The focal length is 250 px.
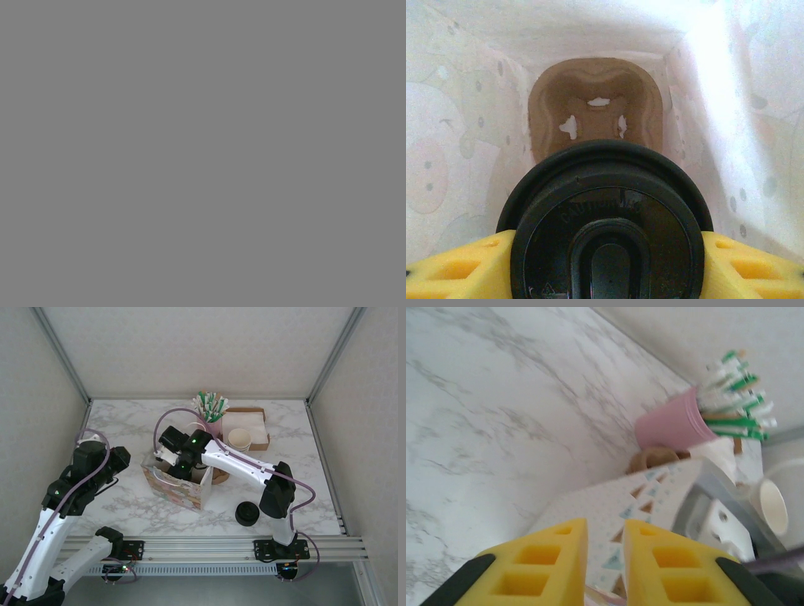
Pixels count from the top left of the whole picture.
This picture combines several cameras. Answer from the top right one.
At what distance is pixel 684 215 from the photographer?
0.082m

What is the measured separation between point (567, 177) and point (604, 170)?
0.013 metres

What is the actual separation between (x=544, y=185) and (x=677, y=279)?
57 mm

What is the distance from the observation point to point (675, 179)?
0.097 m

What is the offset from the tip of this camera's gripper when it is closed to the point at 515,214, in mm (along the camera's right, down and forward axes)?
(-35, -11, 0)

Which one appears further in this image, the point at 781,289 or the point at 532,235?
the point at 532,235

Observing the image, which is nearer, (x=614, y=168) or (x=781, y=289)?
(x=781, y=289)

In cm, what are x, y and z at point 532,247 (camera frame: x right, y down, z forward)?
(-2.4, 3.1, 8.0)

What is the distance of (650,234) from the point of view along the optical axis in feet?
0.273

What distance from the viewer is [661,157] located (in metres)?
0.096

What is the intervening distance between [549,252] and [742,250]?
61 millimetres

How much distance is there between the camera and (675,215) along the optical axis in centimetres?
8.2

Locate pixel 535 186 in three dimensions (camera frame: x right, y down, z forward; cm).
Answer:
(-2.7, 1.3, 9.4)

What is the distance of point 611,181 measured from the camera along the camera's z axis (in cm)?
8.1

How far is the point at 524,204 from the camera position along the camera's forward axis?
94 mm

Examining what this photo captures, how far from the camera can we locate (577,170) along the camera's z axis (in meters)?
0.087

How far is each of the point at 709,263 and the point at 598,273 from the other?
3.7 cm

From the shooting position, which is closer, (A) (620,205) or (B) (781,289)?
(B) (781,289)

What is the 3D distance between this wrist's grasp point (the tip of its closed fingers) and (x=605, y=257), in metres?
0.011

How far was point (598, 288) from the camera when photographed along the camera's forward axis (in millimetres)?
83

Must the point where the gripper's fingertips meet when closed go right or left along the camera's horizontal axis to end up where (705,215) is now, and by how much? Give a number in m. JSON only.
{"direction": "right", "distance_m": 0.039}

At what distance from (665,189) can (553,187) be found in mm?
37

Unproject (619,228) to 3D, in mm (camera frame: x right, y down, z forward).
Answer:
(5, 25, 81)

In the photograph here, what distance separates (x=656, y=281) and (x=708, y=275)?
0.056 ft
